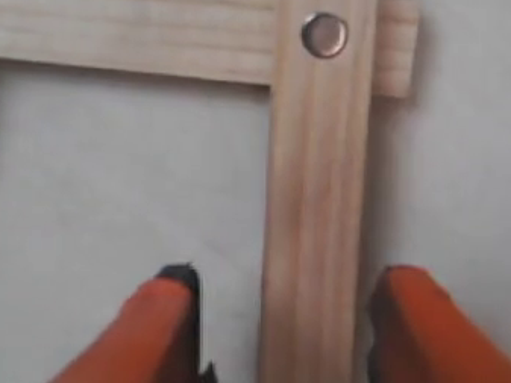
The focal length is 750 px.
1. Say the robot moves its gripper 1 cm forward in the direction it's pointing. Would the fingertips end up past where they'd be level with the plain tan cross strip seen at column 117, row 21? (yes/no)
no
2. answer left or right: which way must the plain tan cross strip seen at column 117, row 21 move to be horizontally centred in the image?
right
